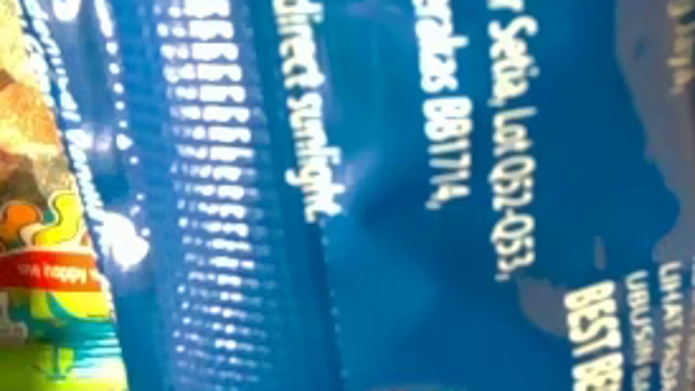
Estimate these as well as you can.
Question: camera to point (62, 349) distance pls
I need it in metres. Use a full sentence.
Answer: Point (62, 349) sits 0.167 metres from the camera.

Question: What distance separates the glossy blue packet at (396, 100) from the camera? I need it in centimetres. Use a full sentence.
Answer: The glossy blue packet at (396, 100) lies at roughly 5.4 centimetres from the camera.

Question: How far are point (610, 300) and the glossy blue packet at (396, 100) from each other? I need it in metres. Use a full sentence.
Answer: Taking depth into account, point (610, 300) and the glossy blue packet at (396, 100) are 0.022 metres apart.

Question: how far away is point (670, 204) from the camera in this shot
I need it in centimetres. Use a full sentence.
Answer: The estimated depth of point (670, 204) from the camera is 5.8 centimetres.

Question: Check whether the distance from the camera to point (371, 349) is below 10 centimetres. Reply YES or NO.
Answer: YES.

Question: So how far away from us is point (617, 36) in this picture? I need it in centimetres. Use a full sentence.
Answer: From the lens, point (617, 36) is about 5.4 centimetres away.

